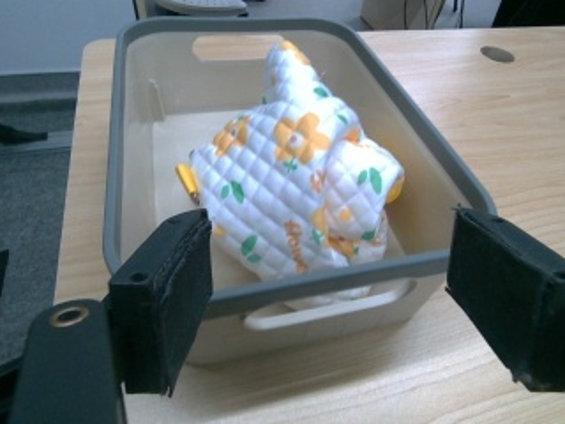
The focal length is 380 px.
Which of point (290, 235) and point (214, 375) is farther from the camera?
point (214, 375)

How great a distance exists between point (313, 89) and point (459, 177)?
3.89 inches

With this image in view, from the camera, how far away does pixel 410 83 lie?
0.458 meters

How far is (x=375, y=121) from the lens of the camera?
30.4 cm

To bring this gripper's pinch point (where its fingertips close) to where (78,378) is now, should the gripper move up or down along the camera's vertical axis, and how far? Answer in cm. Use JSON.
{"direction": "down", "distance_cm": 1.6}

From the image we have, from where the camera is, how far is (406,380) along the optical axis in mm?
224

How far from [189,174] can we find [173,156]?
11.9 cm

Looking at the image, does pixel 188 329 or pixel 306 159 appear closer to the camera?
pixel 188 329

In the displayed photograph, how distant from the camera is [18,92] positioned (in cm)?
132.4

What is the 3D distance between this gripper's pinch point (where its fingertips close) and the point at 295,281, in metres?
0.052

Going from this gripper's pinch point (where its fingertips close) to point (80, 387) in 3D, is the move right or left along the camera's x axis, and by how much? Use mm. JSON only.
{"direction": "left", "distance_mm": 40}

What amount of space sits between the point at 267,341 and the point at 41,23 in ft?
4.694

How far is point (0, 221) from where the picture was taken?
0.994 m

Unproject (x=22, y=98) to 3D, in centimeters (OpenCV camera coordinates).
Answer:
(-89.7, -39.3, 132.3)

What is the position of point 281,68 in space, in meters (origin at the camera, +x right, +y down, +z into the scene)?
(0.000, -0.082, 0.218)

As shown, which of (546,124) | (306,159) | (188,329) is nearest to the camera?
(188,329)

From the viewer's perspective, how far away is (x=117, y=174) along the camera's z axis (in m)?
0.191

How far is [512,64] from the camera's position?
0.521 m

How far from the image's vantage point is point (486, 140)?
1.287 feet

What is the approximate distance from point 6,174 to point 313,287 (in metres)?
1.243

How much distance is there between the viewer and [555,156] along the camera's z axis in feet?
1.264

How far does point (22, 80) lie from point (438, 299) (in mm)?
1549

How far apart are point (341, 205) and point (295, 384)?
0.106m

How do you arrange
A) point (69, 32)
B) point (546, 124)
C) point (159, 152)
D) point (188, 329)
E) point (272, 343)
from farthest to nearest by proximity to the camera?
point (69, 32) > point (546, 124) > point (159, 152) > point (272, 343) > point (188, 329)

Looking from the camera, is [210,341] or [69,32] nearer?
[210,341]

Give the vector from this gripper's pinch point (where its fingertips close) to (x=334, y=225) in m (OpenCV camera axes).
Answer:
(0.016, 0.001, 0.098)

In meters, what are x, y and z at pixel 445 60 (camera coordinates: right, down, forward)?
(0.221, -0.205, 0.511)
